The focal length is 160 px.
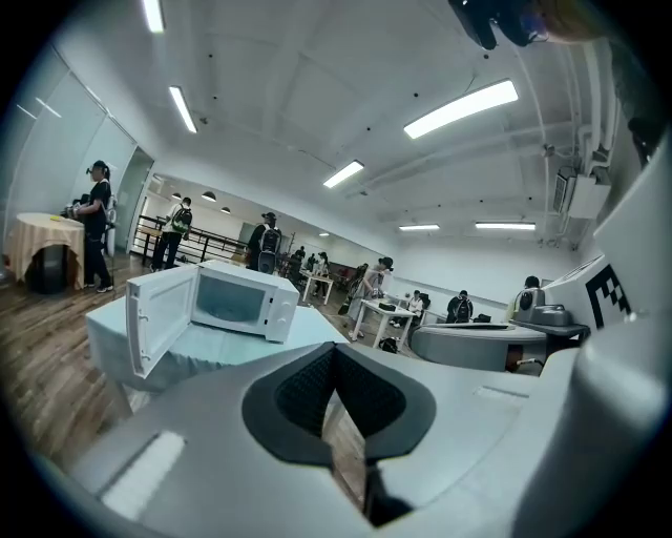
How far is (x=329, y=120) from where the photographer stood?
2218mm

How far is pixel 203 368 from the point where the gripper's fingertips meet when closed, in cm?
54.8

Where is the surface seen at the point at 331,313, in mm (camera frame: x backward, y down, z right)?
(-3791, 1156, -100)

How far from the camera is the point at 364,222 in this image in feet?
16.56

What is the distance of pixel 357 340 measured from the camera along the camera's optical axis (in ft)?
8.75

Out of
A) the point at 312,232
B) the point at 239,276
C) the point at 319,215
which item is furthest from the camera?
the point at 312,232

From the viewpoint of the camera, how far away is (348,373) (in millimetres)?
85

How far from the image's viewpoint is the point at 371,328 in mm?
3494

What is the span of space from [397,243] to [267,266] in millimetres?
4909

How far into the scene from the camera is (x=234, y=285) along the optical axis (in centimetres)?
75.3

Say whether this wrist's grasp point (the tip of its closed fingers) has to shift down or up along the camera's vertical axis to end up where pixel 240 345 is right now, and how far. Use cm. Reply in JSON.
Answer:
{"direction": "down", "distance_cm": 25.3}

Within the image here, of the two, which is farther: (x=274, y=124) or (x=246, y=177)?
(x=246, y=177)

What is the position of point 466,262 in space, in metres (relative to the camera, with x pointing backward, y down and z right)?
(-3.832, -0.132, 3.824)

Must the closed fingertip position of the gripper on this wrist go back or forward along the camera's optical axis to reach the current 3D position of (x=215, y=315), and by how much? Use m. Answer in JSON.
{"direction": "forward", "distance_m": 0.458}

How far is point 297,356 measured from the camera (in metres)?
0.08

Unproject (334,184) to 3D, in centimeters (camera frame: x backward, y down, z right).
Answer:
(-301.8, -168.5, -1.8)

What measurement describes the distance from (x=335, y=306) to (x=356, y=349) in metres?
4.52

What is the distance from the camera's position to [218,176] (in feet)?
9.76

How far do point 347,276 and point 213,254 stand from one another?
168.81 inches

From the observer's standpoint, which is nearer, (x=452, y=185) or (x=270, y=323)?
(x=270, y=323)

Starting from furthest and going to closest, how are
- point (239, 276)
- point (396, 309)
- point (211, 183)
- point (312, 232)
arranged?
1. point (312, 232)
2. point (211, 183)
3. point (396, 309)
4. point (239, 276)

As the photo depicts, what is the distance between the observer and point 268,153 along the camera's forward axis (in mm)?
3324

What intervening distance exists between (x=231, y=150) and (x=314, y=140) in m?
2.10

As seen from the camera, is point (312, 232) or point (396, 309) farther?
point (312, 232)

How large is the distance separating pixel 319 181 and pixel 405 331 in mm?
4233

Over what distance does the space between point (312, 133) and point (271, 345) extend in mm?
3627

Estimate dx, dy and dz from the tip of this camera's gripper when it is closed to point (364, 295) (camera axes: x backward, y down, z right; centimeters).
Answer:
(-253.4, 44.4, 49.6)
